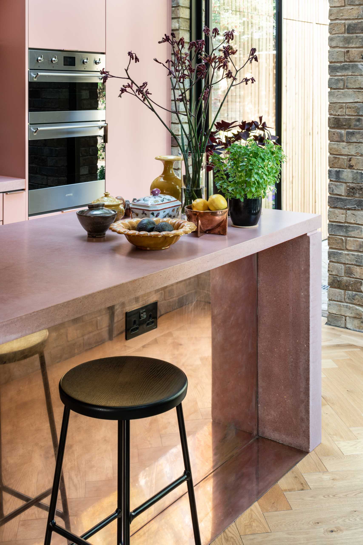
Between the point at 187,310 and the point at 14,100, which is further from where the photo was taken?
the point at 14,100

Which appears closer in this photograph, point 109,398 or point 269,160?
point 109,398

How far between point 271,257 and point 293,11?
349 cm

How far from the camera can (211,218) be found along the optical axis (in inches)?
79.4

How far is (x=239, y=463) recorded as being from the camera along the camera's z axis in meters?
2.45

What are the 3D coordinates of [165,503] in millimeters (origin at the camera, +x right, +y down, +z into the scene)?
(-59, 855, 2125)

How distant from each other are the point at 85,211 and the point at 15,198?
2.03 meters

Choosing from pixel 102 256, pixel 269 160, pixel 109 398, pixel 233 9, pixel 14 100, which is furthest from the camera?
pixel 233 9

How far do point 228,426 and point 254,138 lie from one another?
1.22 metres

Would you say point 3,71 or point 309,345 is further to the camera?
point 3,71

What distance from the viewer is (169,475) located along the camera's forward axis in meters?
2.08

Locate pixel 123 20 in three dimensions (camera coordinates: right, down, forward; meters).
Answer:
(-0.45, -1.91, 4.37)

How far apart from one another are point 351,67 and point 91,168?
6.44 ft

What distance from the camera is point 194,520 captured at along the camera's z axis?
5.44 ft

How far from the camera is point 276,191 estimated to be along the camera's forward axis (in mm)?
4578

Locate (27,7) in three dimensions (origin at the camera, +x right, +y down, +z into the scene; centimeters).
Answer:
(-98, -168, 365)

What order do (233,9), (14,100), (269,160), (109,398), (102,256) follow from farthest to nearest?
1. (233,9)
2. (14,100)
3. (269,160)
4. (102,256)
5. (109,398)

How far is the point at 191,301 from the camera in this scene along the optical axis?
2.22 metres

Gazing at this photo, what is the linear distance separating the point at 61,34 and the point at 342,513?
3.39m

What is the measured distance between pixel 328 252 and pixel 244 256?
2.16 meters

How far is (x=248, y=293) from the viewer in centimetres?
254

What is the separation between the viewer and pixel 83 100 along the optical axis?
165 inches

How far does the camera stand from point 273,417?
2629 millimetres
